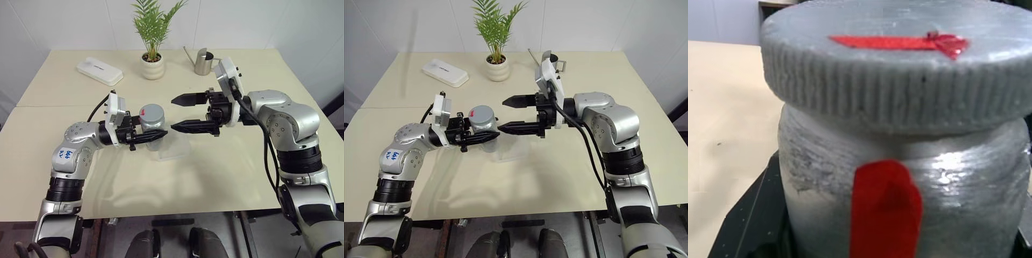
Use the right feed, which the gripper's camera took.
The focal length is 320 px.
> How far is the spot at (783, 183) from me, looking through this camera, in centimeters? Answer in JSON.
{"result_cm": 6.4}
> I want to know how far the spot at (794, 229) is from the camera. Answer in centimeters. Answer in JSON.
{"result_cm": 6.3}
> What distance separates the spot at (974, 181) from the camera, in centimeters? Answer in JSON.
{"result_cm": 5.6}
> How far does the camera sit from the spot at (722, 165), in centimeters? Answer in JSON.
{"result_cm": 33.7}
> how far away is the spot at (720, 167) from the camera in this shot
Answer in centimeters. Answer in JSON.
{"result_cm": 33.4}
